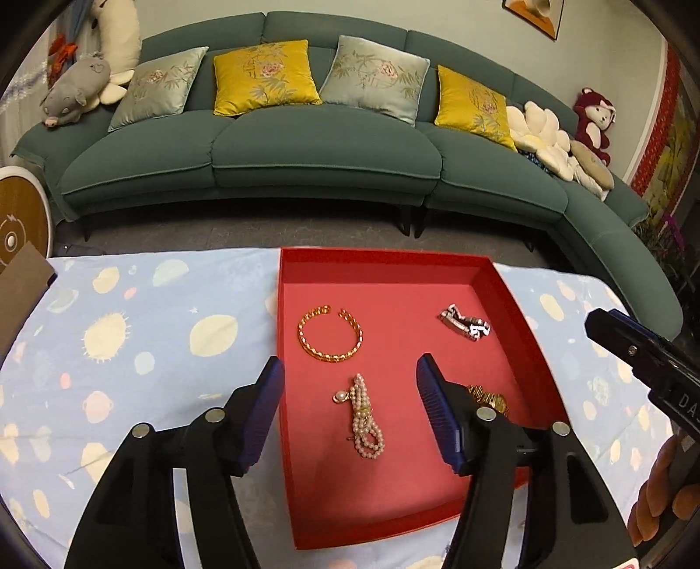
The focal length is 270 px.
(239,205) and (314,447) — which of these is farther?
(239,205)

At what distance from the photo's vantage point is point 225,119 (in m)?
0.73

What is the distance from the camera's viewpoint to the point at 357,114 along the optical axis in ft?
2.74

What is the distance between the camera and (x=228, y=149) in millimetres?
632

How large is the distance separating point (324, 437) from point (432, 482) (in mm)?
95

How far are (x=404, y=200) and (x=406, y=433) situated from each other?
0.81 m

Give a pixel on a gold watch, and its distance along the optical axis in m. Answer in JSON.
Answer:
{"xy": [488, 396], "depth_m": 0.219}

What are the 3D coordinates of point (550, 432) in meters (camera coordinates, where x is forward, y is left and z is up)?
(0.061, -0.063, -0.044)

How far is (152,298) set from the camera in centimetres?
23.6

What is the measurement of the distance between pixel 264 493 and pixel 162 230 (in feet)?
3.51

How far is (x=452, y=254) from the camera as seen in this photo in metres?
0.28

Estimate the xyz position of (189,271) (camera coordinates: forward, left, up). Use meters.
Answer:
(0.268, 0.184, 0.026)

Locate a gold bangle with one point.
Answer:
[330, 335]

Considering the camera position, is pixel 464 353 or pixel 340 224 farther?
pixel 340 224

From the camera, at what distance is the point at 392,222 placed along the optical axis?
1086 mm

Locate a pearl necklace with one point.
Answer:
(365,417)

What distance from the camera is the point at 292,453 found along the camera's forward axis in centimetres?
17.3

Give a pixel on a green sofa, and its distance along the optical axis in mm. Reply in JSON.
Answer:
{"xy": [315, 148], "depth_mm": 676}

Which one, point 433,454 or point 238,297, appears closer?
point 433,454

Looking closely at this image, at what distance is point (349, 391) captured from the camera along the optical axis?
21.5 cm

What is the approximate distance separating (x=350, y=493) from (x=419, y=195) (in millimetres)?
881

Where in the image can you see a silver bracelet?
(464, 321)

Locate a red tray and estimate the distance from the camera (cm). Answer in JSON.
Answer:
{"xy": [497, 293], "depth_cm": 27.9}
